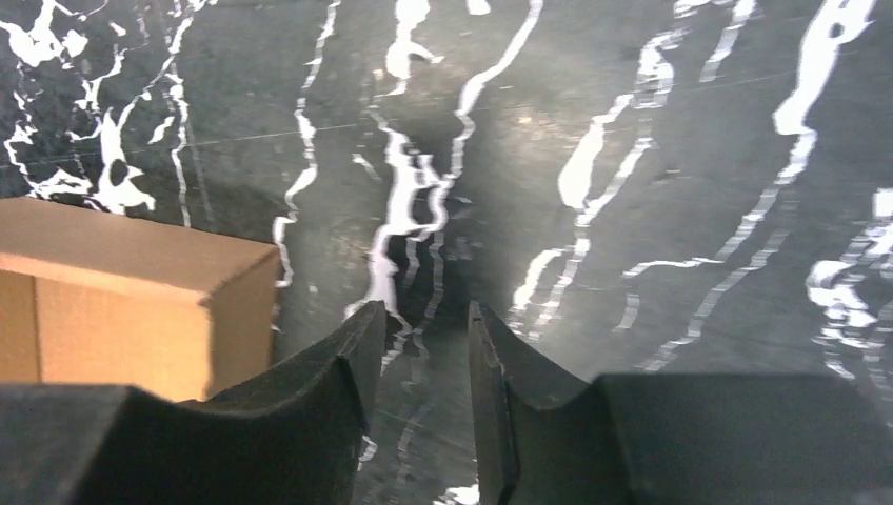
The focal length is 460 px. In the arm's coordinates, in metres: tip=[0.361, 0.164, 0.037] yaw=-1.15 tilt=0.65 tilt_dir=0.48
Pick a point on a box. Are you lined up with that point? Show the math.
Box: pixel (184, 326)
Where the gripper would land, going straight down: (427, 293)
Error right in the picture ≈ -0.093 m
Error up in the picture ≈ -0.013 m
Picture right, in the arm's axes = (cos(yaw), sin(yaw)) = (cos(-1.15), sin(-1.15)) = (0.408, -0.913)
Picture up, in the arm's axes = (-sin(yaw), cos(yaw)) = (0.913, 0.408)
Move = error right · picture right + error up · picture up = -0.093 · (0.408, -0.913) + (-0.013) · (0.913, 0.408) = (-0.050, 0.080) m
New position = tip + move = (0.361, 0.164) + (-0.050, 0.080) = (0.311, 0.244) m
Length of the move = √((-0.050)² + 0.080²) = 0.094 m
Lined up (within 0.02 m)? 0.094 ≥ 0.02, so no
